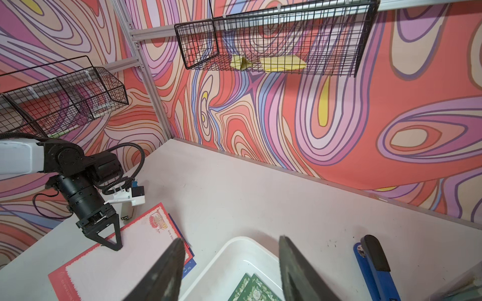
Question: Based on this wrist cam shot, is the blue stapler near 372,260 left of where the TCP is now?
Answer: no

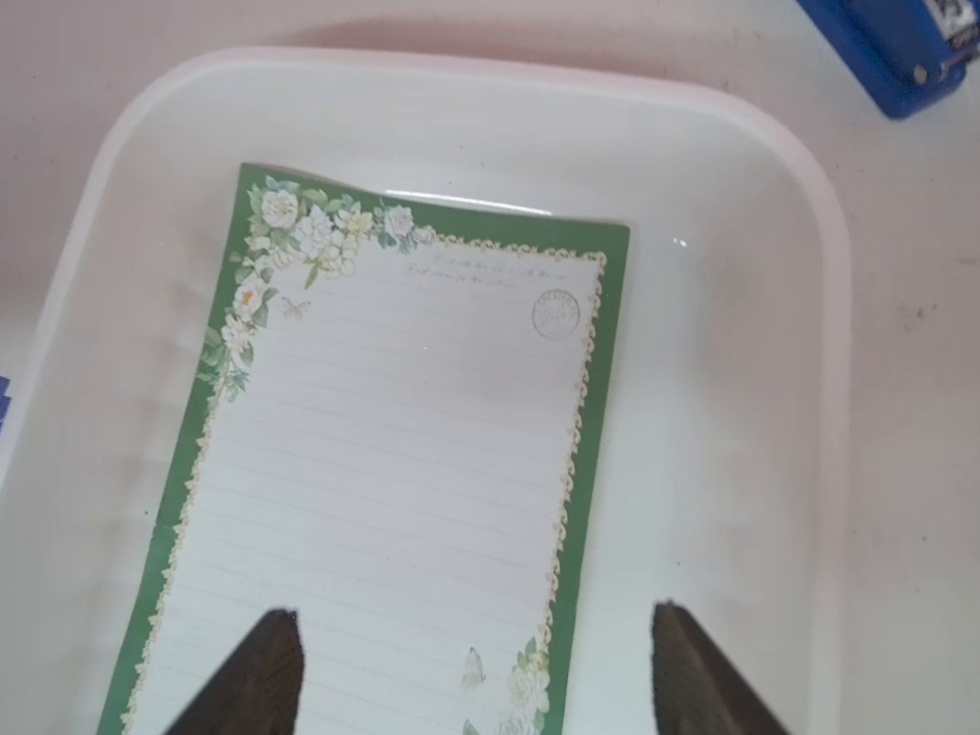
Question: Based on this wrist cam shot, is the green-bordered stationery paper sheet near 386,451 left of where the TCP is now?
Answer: yes

